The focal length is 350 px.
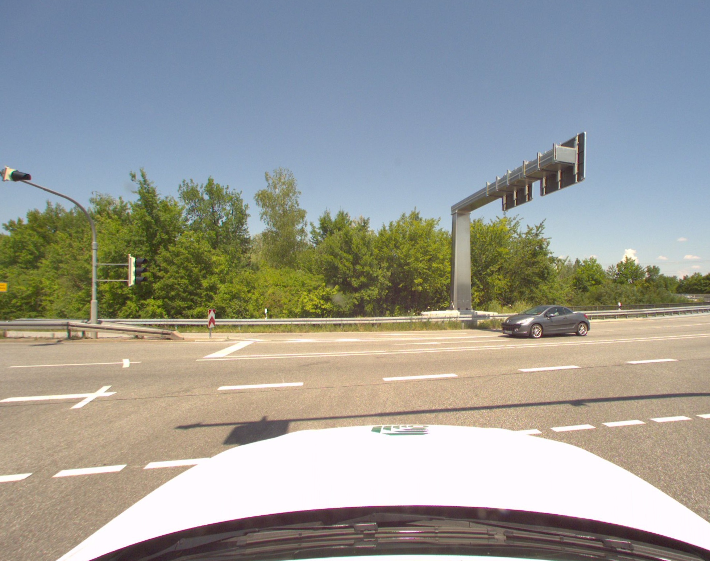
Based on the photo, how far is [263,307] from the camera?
2320cm

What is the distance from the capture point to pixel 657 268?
71.5 meters

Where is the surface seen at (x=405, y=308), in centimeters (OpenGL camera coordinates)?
(359, -190, -2413)

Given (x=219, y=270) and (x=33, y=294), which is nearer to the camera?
(x=219, y=270)

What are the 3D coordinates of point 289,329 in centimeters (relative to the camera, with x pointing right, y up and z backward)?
(-365, -282, -2065)

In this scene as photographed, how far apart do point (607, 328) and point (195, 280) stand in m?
24.8

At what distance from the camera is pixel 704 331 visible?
14.6m

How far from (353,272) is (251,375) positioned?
14.9m

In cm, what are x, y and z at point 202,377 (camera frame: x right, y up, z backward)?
(-300, -193, -739)

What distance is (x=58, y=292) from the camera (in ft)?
94.3

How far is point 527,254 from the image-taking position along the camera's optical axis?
26626mm

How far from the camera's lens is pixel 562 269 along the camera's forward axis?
31.1m

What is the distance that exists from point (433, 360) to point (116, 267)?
23309mm

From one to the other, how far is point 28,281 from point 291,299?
19.9 m

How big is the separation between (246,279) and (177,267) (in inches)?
197

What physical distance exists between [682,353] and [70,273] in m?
34.7

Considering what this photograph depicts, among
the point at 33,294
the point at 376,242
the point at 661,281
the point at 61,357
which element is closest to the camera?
the point at 61,357

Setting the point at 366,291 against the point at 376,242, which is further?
the point at 376,242

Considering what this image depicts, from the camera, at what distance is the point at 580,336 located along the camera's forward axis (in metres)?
14.0

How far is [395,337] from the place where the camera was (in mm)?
15284

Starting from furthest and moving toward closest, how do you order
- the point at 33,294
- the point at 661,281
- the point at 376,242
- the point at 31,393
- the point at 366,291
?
the point at 661,281
the point at 33,294
the point at 376,242
the point at 366,291
the point at 31,393

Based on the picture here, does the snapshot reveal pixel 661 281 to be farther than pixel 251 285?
Yes

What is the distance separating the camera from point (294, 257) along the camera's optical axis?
34.4m
